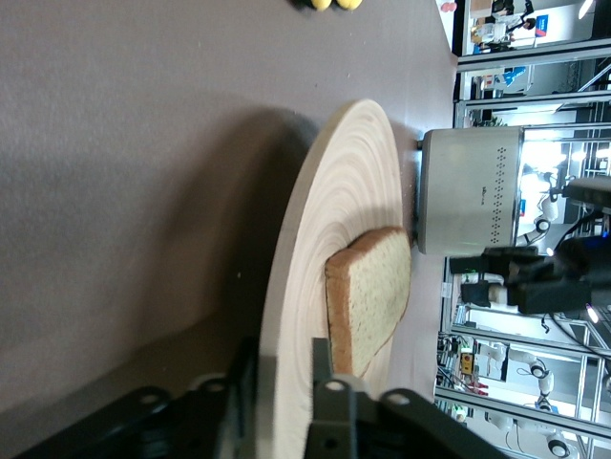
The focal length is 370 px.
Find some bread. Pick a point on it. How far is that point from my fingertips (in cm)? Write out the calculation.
Where the fingertips would meet: at (285, 373), depth: about 16.4 cm
Bread: at (368, 296), depth: about 29.5 cm
Ahead = object depth - fingertip depth = 29.5 - 16.4 = 13.1 cm
Right of the fingertips: about 5.8 cm
Down from the fingertips: about -1.2 cm
Total distance = sqrt(ahead^2 + right^2 + down^2) = sqrt(13.1^2 + 5.8^2 + (-1.2)^2) = 14.4 cm
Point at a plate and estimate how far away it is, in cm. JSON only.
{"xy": [325, 220], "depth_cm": 24.0}
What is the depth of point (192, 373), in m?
0.179
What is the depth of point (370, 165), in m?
0.296
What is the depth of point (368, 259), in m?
0.291
